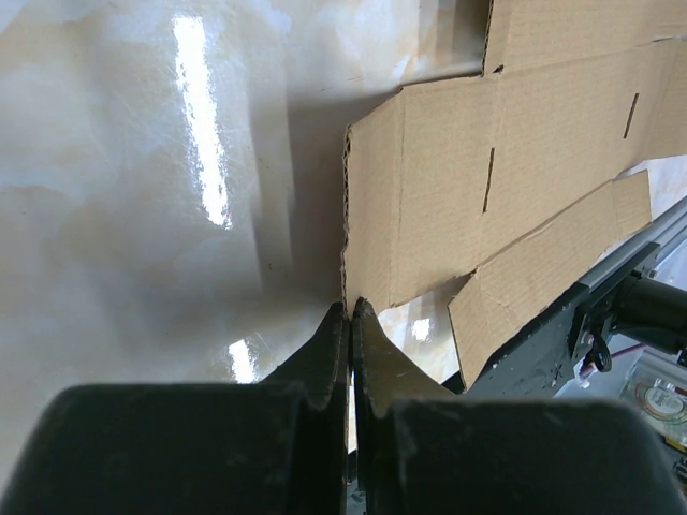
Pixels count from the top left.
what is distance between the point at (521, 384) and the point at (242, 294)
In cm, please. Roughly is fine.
Roughly 28 cm

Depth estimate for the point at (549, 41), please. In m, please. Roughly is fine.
Roughly 0.18 m

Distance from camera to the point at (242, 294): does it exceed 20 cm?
No

